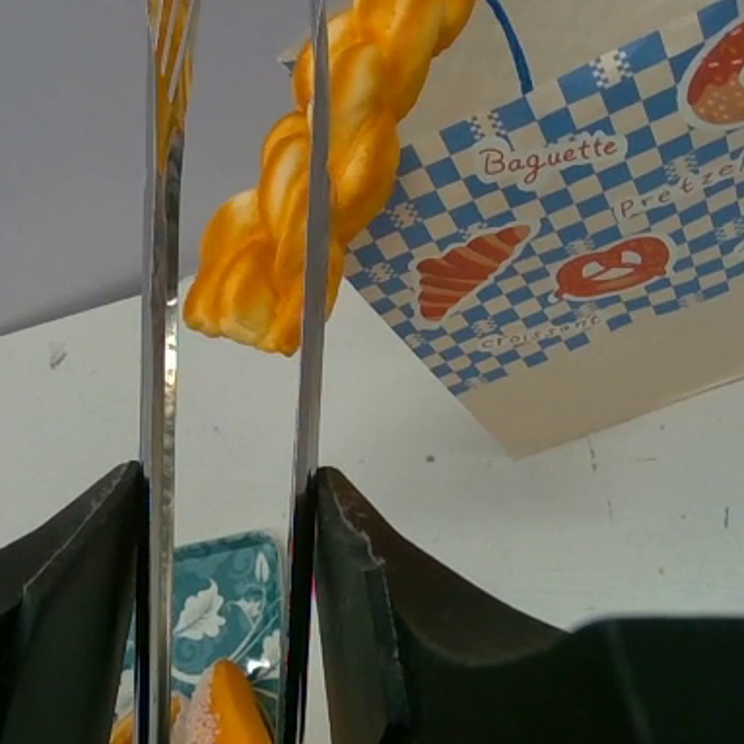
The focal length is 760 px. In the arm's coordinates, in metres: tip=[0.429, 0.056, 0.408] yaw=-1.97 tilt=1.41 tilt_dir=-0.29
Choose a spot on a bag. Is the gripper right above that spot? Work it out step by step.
Bag: at (603, 247)
Where the gripper would land: (631, 693)
Error right in the picture ≈ 0.059 m, ignoring height (the point only appears left of the landing spot because of the viewpoint)
Error up in the picture ≈ 0.167 m
Picture right, in the arm's axes = (cos(yaw), sin(yaw)) = (cos(-1.97), sin(-1.97)) = (-0.389, -0.921)
Picture up, in the arm's axes = (-sin(yaw), cos(yaw)) = (0.921, -0.389)
Move = error right × picture right + error up × picture up = 0.059 × (-0.389, -0.921) + 0.167 × (0.921, -0.389) = (0.131, -0.119) m
Target = tip + move = (0.429, 0.056) + (0.131, -0.119) = (0.560, -0.063) m
Length of the move = √(0.131² + (-0.119)²) = 0.177 m
Lined up (within 0.02 m)? 0.177 ≥ 0.02, so no
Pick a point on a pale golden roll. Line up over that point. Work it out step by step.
Pale golden roll: at (412, 0)
Where the gripper would land: (631, 693)
Error right in the picture ≈ 0.026 m, ignoring height (the point only appears left of the landing spot because of the viewpoint)
Error up in the picture ≈ 0.225 m
Picture right, in the arm's axes = (cos(yaw), sin(yaw)) = (cos(-1.97), sin(-1.97)) = (-0.389, -0.921)
Picture up, in the arm's axes = (-sin(yaw), cos(yaw)) = (0.921, -0.389)
Move = error right × picture right + error up × picture up = 0.026 × (-0.389, -0.921) + 0.225 × (0.921, -0.389) = (0.197, -0.111) m
Target = tip + move = (0.429, 0.056) + (0.197, -0.111) = (0.626, -0.055) m
Length of the move = √(0.197² + (-0.111)²) = 0.226 m
Already lined up (within 0.02 m)? 0.226 ≥ 0.02, so no
